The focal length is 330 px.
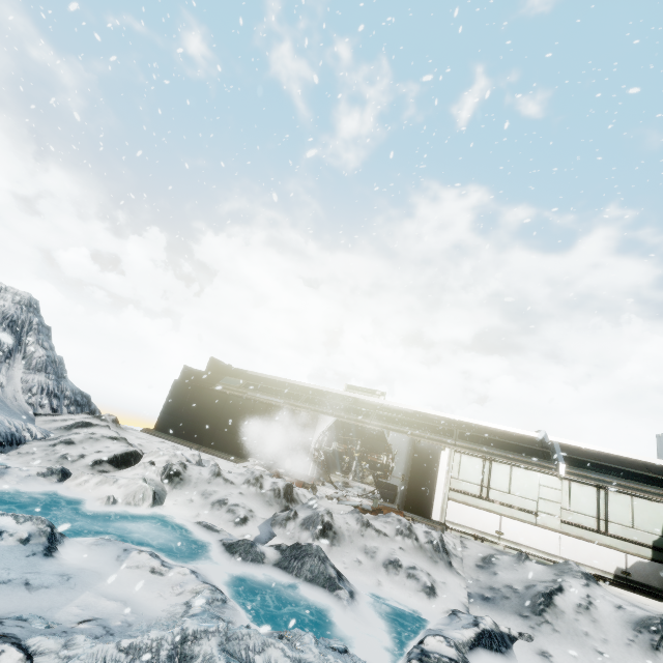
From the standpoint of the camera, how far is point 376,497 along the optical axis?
13.7 meters

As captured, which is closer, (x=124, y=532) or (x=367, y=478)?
(x=124, y=532)

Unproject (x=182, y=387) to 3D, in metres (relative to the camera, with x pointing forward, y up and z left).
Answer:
(17.61, -3.00, 7.90)

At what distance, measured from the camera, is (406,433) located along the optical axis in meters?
14.1

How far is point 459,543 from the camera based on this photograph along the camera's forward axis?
11.2m

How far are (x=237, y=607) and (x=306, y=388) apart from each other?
13.3 metres

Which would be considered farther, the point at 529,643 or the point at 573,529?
the point at 573,529

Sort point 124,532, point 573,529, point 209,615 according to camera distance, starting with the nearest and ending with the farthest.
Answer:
point 209,615
point 124,532
point 573,529

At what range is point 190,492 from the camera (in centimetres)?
975

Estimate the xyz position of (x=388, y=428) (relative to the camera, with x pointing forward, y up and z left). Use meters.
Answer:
(14.45, -4.22, -2.51)

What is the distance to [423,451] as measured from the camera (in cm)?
1346

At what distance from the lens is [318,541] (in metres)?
8.65

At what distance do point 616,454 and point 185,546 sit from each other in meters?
16.8

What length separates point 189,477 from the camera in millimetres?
10328

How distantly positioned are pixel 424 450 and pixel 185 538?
29.9 feet

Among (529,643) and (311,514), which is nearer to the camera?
(529,643)

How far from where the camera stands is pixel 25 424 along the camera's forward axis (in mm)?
11344

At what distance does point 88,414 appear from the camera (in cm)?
1518

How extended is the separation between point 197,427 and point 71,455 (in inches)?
267

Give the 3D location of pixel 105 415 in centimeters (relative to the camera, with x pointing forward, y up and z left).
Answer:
(1471, -375, 1004)

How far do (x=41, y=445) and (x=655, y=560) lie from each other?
64.0ft

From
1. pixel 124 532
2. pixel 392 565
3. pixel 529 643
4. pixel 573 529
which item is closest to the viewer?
pixel 529 643

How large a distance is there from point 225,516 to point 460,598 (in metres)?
6.15
